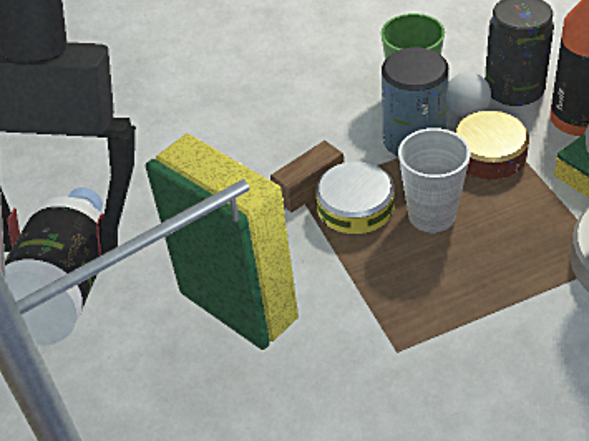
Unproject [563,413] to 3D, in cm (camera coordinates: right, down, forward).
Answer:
(24.4, 17.6, 87.2)

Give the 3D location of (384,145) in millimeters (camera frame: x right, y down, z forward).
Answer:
(106, -89, 1134)

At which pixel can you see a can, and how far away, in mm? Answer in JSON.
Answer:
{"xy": [413, 93], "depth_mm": 1036}

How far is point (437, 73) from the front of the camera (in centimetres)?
104.2

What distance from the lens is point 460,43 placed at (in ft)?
4.113

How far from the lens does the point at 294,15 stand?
4.348 feet

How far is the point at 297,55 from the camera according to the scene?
1.264 metres

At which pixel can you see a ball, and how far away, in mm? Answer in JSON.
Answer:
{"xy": [468, 95], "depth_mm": 1114}

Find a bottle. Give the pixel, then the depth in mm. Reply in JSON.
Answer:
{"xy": [52, 256], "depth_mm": 689}

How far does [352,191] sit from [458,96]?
0.189m

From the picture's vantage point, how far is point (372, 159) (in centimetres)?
111.9

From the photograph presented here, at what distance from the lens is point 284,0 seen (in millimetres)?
1351

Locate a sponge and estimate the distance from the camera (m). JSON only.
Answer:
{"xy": [226, 247], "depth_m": 0.486}

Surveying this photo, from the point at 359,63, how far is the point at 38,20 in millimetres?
665

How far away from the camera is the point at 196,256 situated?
51.9 cm

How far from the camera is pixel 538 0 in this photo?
1.110 metres

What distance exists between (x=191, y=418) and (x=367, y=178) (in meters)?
0.325
